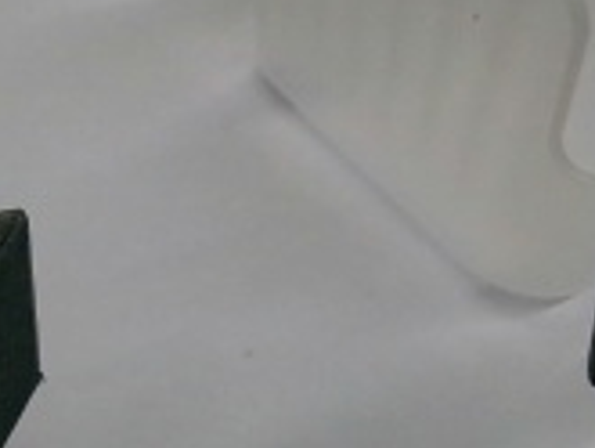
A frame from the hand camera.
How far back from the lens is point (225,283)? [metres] around 0.202 m
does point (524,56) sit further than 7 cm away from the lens yes
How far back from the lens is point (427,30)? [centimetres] around 18.1 cm
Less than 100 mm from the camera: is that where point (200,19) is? no
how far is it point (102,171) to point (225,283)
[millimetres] around 53 mm
